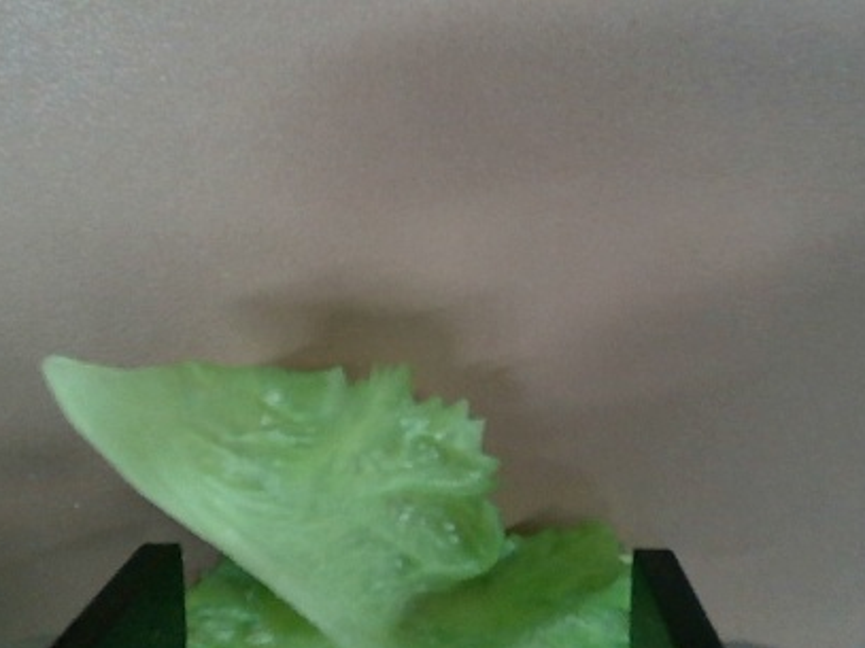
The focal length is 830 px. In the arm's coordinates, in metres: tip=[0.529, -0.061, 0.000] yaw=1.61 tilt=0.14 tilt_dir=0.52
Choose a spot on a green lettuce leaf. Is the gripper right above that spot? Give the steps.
Green lettuce leaf: at (381, 636)
Spot straight below the gripper: (414, 572)
Gap right in the picture: about -0.006 m
Gap up in the picture: about 0.004 m
Picture right, in the arm's axes = (cos(yaw), sin(yaw)) = (cos(1.61), sin(1.61)) = (-0.039, 0.999)
Picture up, in the arm's axes = (-sin(yaw), cos(yaw)) = (-0.999, -0.039)
Move = gap right * picture right + gap up * picture up = -0.006 * (-0.039, 0.999) + 0.004 * (-0.999, -0.039) = (-0.004, -0.006) m
New position = tip + move = (0.529, -0.061) + (-0.004, -0.006) = (0.525, -0.067) m
Distance to move = sqrt((-0.004)^2 + (-0.006)^2) = 0.007 m
Lined up (within 0.02 m)? 0.007 < 0.02, so yes
